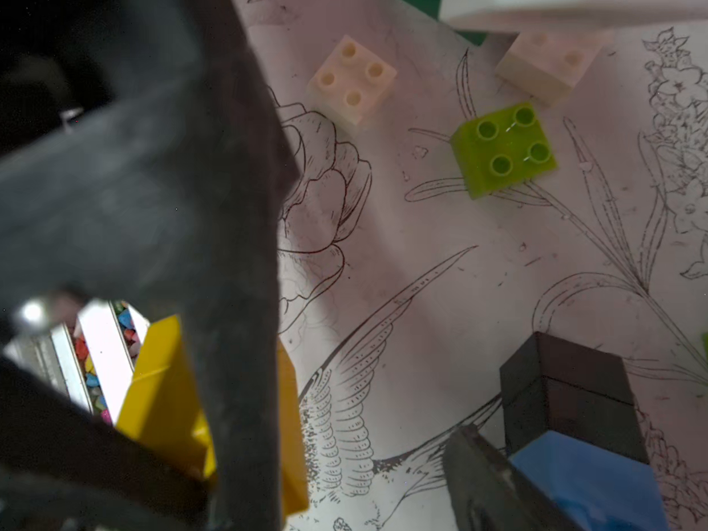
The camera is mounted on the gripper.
Between the spot at pixel <421, 89> and the long blue brick near <596, 482>, the greater distance from the camera belongs to the spot at pixel <421, 89>.
The camera sees the spot at pixel <454, 89> at a depth of 0.21 m.
Looking through the camera, the spot at pixel <427, 24> is about 0.21 m away.
The z-distance from the camera to the spot at pixel <665, 199> is 0.21 m.
From the viewpoint, the spot at pixel <571, 262> is farther than the spot at pixel <594, 520> by approximately 0.06 m.
Seen from the camera, the spot at pixel <683, 318> lies at a depth of 0.21 m.
Taking depth into account, the long blue brick near <596, 482> and the spot at pixel <454, 89> are 0.16 m apart.
The straight-line distance between the spot at pixel <683, 318> and the spot at pixel <421, 89> is 0.15 m.
